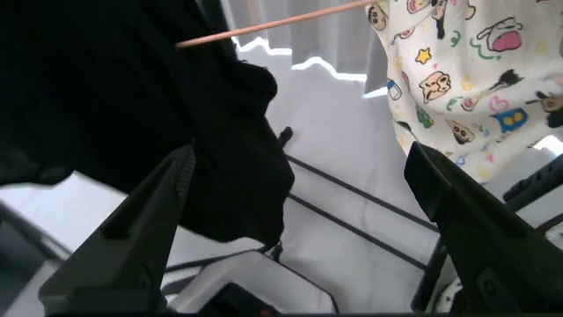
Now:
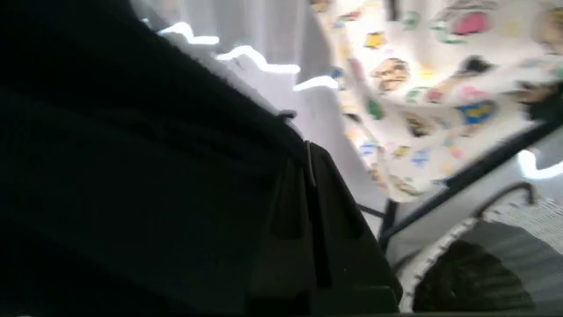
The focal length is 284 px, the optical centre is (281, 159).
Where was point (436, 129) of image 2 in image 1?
[476, 136]
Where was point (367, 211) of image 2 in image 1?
[421, 224]
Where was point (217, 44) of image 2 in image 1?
[291, 55]
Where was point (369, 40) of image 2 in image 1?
[420, 56]
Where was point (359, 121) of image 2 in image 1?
[409, 129]
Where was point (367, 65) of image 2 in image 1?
[417, 77]
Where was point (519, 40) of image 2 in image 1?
[547, 57]
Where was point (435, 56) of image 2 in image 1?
[475, 70]
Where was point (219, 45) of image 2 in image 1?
[293, 56]
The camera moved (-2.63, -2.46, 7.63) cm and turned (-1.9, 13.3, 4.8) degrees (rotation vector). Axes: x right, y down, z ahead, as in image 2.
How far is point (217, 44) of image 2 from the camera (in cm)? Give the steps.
Match in image 1: (291, 55)
Lens distortion: small
Corrected for the turn = (291, 55) rotated by (1.9, -13.3, -4.8) degrees = (215, 44)
Parallax in x = 215 - 217 = -2 px, too small to triangulate
Depth ~ 133.2 cm
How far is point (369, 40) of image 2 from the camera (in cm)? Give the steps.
Match in image 1: (420, 56)
Lens distortion: small
Corrected for the turn = (420, 56) rotated by (1.9, -13.3, -4.8) degrees = (338, 46)
Parallax in x = 338 - 369 = -31 px
Pixels from centre = 338 - 281 = 57 px
Depth = (focal length * move right - pixels from centre * move ahead) / parallax = (284 * (-2.63) - 57 * 7.63) / (-31) = (-746.92 - 434.91) / (-31) = -1181.83 / (-31) = 38.1 cm
